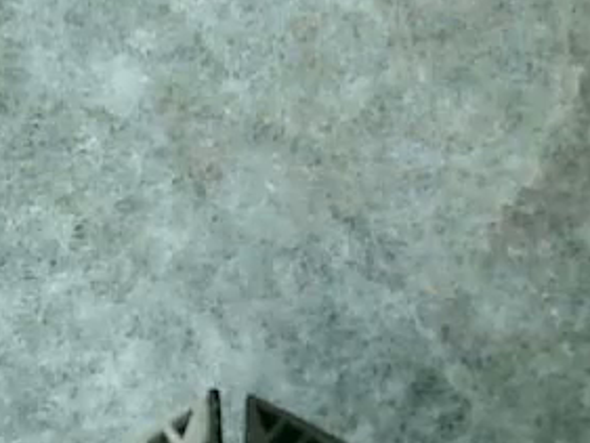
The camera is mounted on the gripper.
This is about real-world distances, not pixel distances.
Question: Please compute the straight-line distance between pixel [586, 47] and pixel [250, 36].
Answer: About 2in.

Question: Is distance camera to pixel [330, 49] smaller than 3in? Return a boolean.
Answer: False

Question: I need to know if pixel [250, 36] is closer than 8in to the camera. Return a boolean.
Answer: True

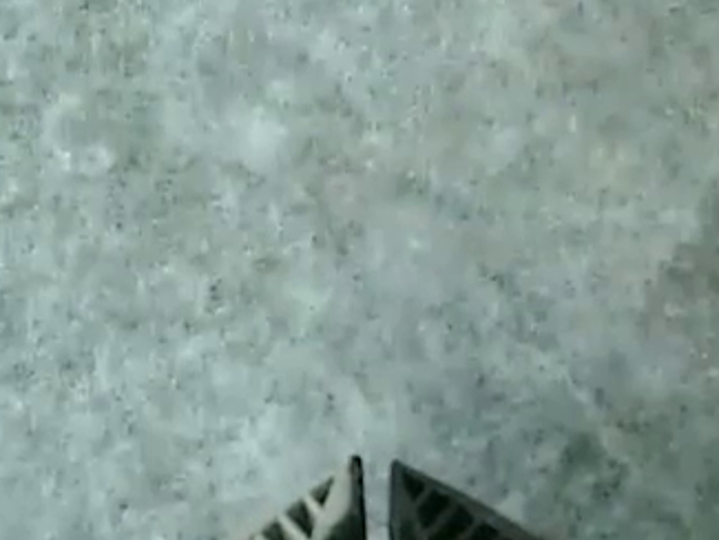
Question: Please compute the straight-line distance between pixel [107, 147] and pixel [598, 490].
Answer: About 4in.

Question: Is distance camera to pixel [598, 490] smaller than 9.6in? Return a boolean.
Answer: True

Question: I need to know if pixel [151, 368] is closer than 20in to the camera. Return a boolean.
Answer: True

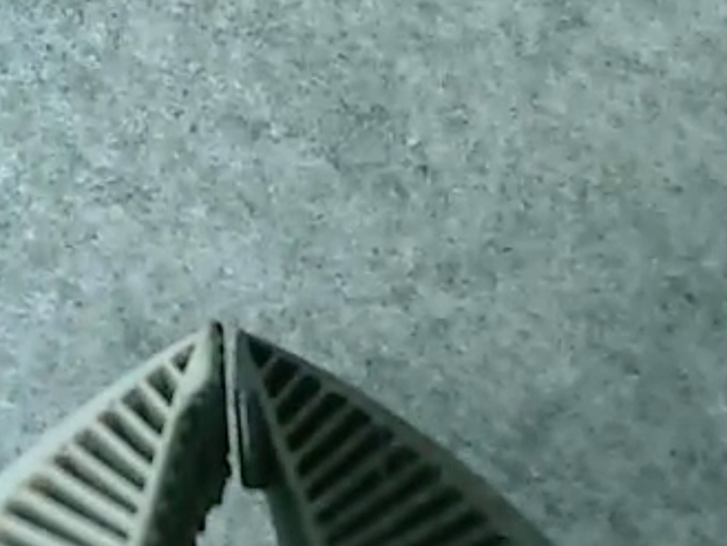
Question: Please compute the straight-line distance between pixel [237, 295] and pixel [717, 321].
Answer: About 3in.

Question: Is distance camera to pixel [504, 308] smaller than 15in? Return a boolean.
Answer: True

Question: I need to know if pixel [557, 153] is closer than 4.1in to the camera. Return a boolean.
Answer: False

